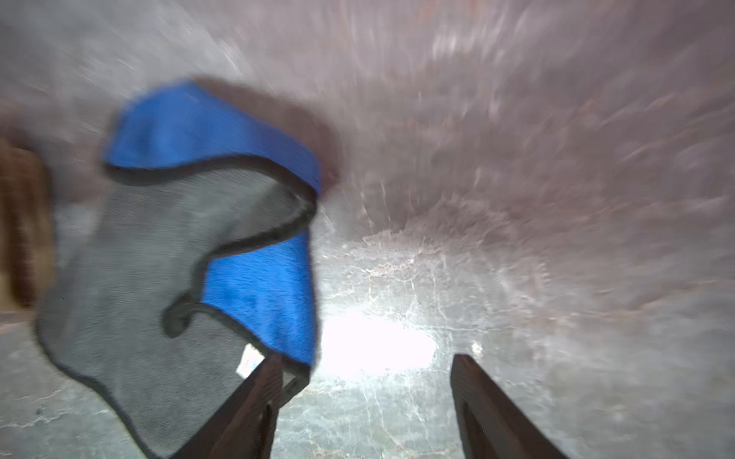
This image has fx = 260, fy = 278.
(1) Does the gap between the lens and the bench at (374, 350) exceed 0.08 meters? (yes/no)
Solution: Yes
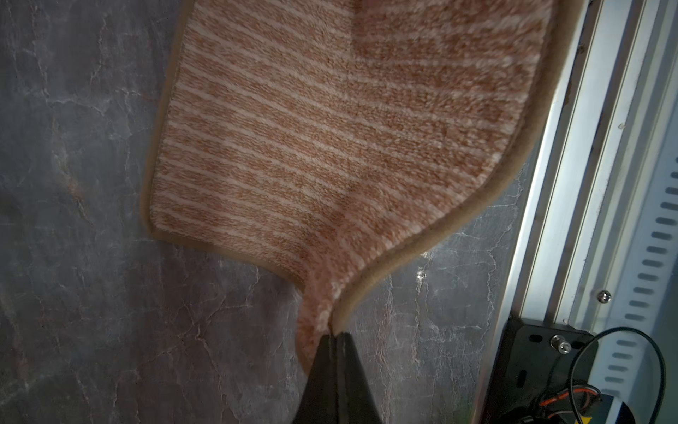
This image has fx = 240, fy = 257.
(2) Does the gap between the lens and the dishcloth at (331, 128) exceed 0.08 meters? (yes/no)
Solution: Yes
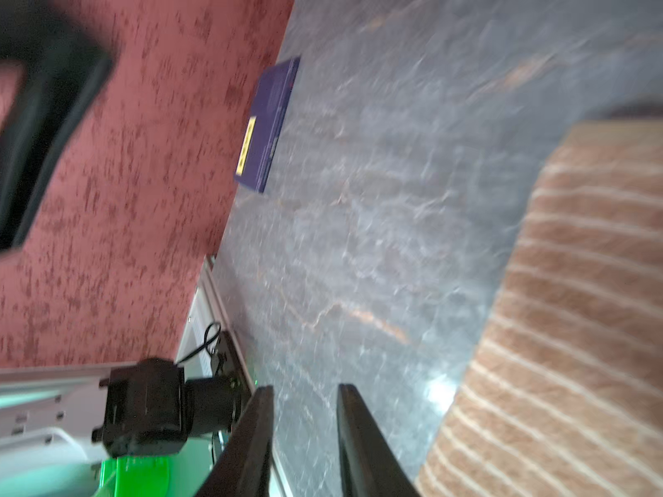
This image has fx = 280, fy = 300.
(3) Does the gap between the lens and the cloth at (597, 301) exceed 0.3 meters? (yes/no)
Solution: No
